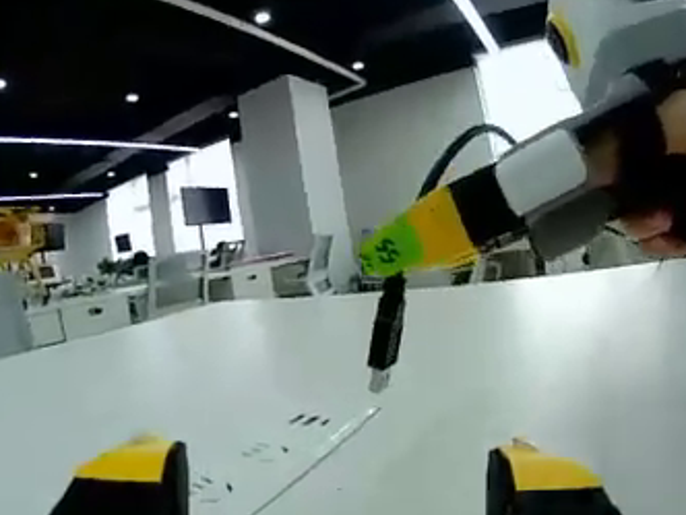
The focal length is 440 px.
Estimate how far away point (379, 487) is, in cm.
16.8
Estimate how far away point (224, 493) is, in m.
0.176
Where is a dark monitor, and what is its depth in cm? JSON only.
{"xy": [205, 205], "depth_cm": 402.8}
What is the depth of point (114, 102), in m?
4.351
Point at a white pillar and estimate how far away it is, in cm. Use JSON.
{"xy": [288, 154], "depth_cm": 420.5}
